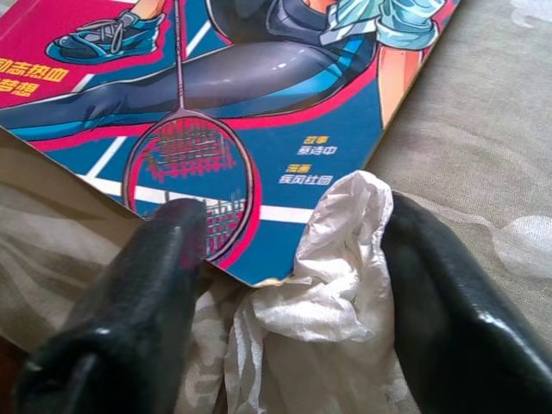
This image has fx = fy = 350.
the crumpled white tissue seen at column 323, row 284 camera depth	3.4 inches
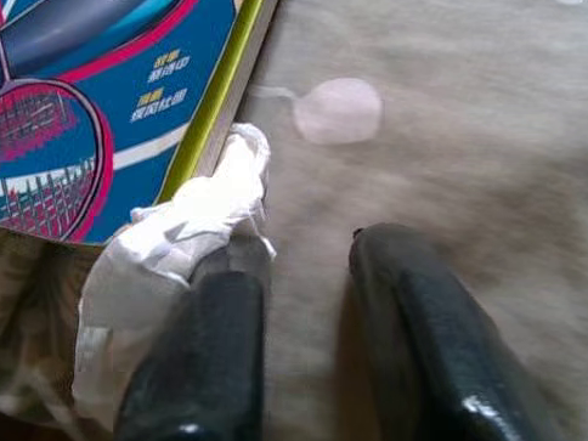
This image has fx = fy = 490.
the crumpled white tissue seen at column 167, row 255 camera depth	3.9 inches
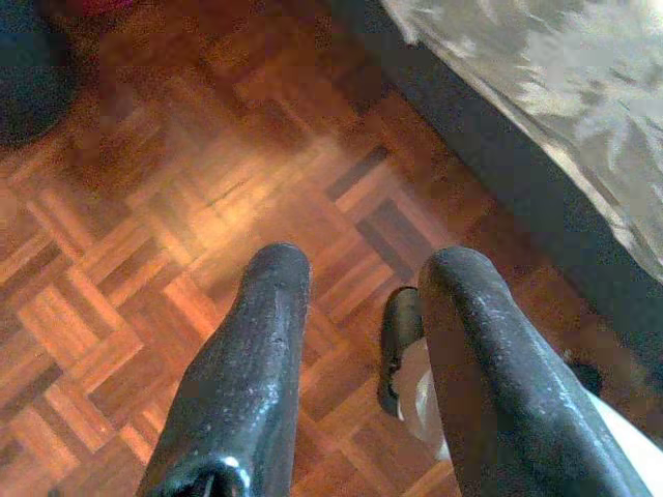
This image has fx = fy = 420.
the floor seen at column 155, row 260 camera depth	26.1 inches
